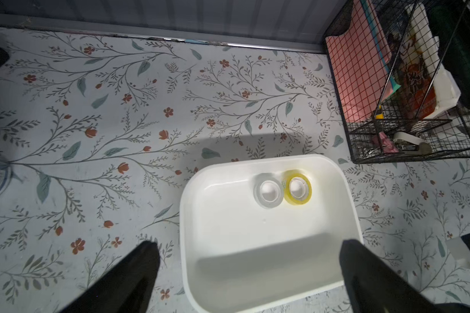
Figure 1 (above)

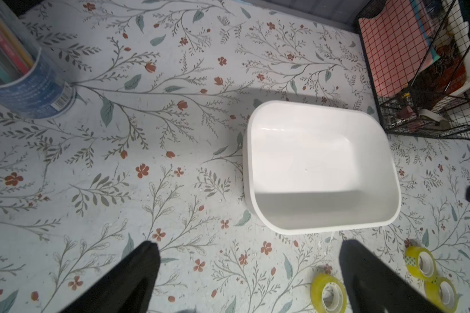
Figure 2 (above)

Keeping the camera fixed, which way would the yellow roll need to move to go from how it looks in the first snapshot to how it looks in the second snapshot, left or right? right
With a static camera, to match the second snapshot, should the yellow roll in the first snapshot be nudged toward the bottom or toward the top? toward the bottom
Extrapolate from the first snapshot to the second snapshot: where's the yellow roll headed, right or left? right
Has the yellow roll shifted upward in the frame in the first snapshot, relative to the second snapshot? yes
